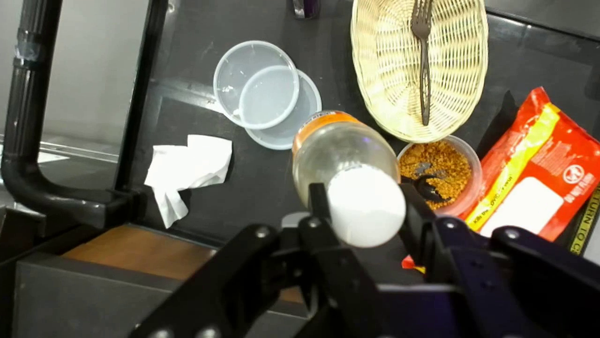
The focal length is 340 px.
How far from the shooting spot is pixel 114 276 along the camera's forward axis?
51.3cm

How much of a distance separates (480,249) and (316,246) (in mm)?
50

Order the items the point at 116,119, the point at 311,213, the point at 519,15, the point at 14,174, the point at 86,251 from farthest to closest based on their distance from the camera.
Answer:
the point at 116,119
the point at 86,251
the point at 519,15
the point at 14,174
the point at 311,213

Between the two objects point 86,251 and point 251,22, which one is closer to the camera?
point 251,22

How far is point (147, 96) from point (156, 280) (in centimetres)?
27.7

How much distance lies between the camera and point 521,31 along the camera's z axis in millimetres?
467

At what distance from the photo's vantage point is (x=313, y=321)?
3.36 inches

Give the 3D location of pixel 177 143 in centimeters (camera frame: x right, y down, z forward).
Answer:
(-18.4, -3.9, 51.6)

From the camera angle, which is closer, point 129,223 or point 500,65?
point 500,65

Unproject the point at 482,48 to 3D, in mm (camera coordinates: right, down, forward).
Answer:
(221, -147, 418)

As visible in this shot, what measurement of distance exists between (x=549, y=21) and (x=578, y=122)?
145mm

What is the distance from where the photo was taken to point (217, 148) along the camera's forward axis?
0.497 meters

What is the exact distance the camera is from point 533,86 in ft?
1.562

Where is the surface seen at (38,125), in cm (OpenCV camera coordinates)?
(-33.3, -5.6, 43.7)

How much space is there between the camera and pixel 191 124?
51.0cm

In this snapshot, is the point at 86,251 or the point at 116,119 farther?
the point at 116,119

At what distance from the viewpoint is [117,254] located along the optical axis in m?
0.571

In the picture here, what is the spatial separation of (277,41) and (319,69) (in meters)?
0.071

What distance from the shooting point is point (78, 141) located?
1.368 meters

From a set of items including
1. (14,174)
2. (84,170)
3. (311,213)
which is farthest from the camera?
(84,170)

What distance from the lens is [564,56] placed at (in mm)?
469

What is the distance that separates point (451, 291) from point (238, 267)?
6.0 cm

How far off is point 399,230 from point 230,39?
0.412 metres
